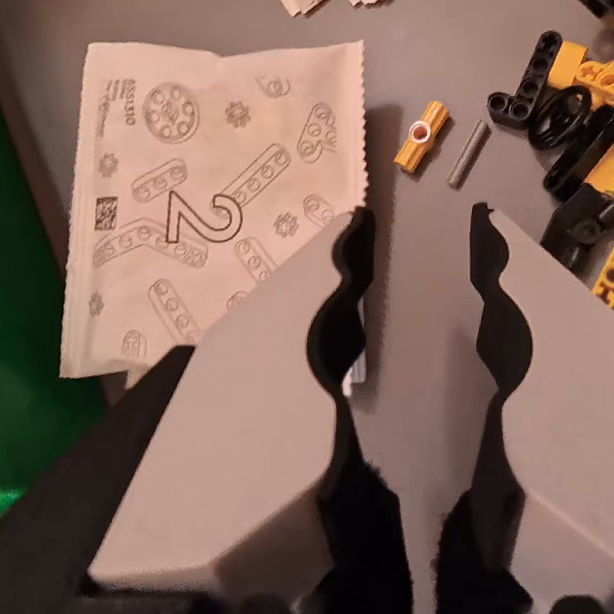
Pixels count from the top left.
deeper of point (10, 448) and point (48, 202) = point (48, 202)
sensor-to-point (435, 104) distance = 0.19 metres
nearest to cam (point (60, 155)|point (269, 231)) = point (269, 231)
